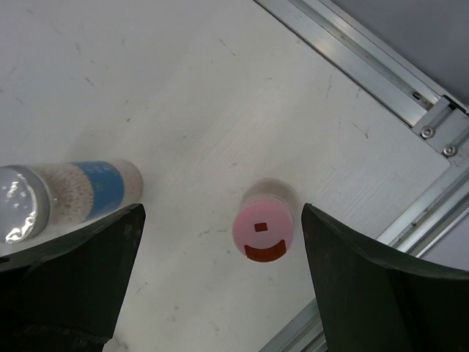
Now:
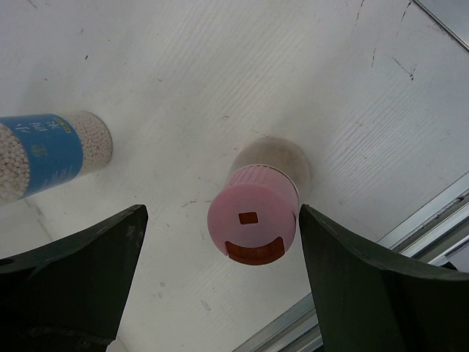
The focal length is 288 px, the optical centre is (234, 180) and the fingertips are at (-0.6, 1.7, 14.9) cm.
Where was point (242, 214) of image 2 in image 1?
[257, 224]
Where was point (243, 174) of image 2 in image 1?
[254, 200]
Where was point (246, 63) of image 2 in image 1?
[250, 126]
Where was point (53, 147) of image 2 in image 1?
[107, 184]
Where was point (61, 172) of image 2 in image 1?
[110, 204]
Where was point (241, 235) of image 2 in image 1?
[255, 239]
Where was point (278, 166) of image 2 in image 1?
[278, 195]
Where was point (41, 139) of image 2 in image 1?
[100, 178]
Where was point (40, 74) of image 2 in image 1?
[89, 132]
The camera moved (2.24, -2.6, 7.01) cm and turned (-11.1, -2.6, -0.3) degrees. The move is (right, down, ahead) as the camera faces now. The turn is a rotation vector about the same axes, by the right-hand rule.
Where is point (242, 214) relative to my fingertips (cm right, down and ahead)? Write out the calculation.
Match in image 1: (257, 224)
Lens distortion: small
Corrected for the turn = (257, 224) rotated by (11.1, 2.6, 0.3) degrees = (270, 168)
Shift in y = 168 − 214 = -46 px
Pixels from centre = 168 − 180 = -12 px
Depth = (focal length × move down − pixels from centre × move ahead) ÷ shift = (288 × (-2.6) − (-12) × 7.01) ÷ (-46) = (-748.8 − (-84.12)) ÷ (-46) = -664.68 ÷ (-46) = 14.4 cm
Right of the camera = (x − centre x) × depth ÷ focal length = (242 − 234) × 14.4 ÷ 288 = 0.4 cm
Down from the camera = (y − centre y) × depth ÷ focal length = (214 − 180) × 14.4 ÷ 288 = 1.7 cm
Offset = (right, down, depth) − fingertips = (0.4, 1.7, 14.4) − (-0.6, 1.7, 14.9) = (1.0, 0.0, -0.5) cm
Would the fingertips close on that exact spot? yes
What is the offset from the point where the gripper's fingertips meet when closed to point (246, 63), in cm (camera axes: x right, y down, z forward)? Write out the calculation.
Match in image 1: (250, 126)
Lens distortion: small
Corrected for the turn = (250, 126) rotated by (11.1, 2.6, 0.3) degrees = (265, 65)
Shift in x = 265 − 246 = 19 px
Pixels from centre = 265 − 234 = 31 px
Depth = (focal length × move right − pixels from centre × move ahead) ÷ shift = (288 × 2.24 − 31 × 7.01) ÷ 19 = (645.12 − 217.31) ÷ 19 = 427.81 ÷ 19 = 22.5 cm
Right of the camera = (x − centre x) × depth ÷ focal length = (246 − 234) × 22.5 ÷ 288 = 0.9 cm
Down from the camera = (y − centre y) × depth ÷ focal length = (63 − 180) × 22.5 ÷ 288 = -9.1 cm
Offset = (right, down, depth) − fingertips = (0.9, -9.1, 22.5) − (-0.6, 1.7, 14.9) = (1.5, -10.8, 7.6) cm
Would the fingertips close on that exact spot? no
